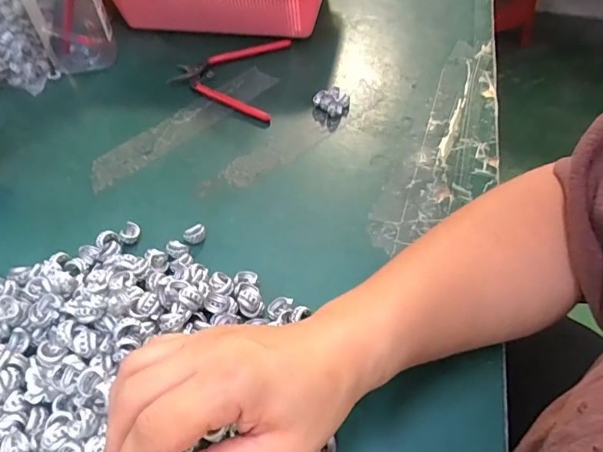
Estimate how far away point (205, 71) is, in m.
0.507
